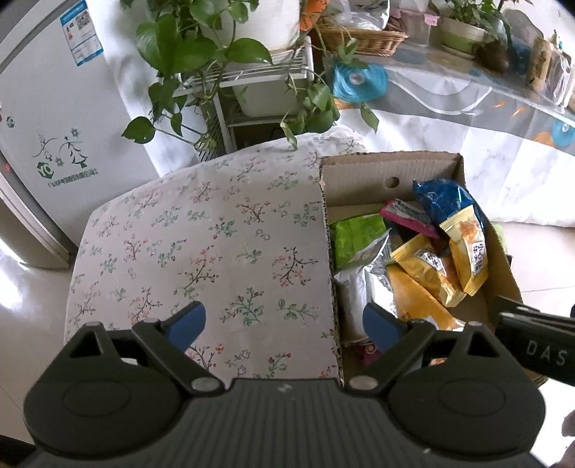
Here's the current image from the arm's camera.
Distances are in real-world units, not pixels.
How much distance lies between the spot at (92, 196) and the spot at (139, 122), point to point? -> 12.0 in
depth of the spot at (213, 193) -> 16.3 in
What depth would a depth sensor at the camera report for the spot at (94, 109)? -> 12.9 in
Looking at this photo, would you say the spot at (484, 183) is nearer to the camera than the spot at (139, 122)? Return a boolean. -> False
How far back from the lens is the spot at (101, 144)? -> 15.2 in
